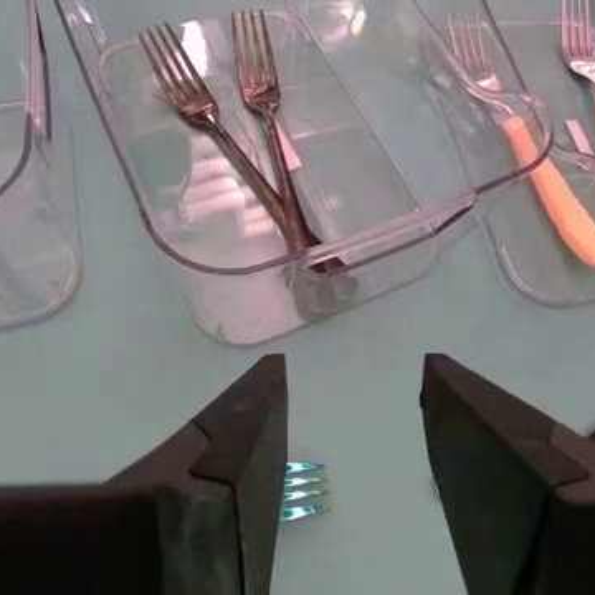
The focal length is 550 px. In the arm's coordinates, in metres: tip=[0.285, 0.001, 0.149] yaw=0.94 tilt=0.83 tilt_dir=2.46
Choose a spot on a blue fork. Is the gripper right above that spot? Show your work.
Blue fork: pixel (301, 488)
Where the gripper would land: (314, 490)
Gap right in the picture ≈ -0.006 m
Gap up in the picture ≈ 0.001 m
Picture right, in the arm's axes = (cos(yaw), sin(yaw)) = (cos(0.94), sin(0.94)) = (0.590, 0.808)
Picture up, in the arm's axes = (-sin(yaw), cos(yaw)) = (-0.808, 0.590)
Move = gap right × picture right + gap up × picture up = -0.006 × (0.590, 0.808) + 0.001 × (-0.808, 0.590) = (-0.004, -0.004) m
Goal = tip + move = (0.285, 0.001) + (-0.004, -0.004) = (0.281, -0.003) m
Length of the move = √((-0.004)² + (-0.004)²) = 0.006 m
Lined up (within 0.02 m)? 0.006 < 0.02, so yes
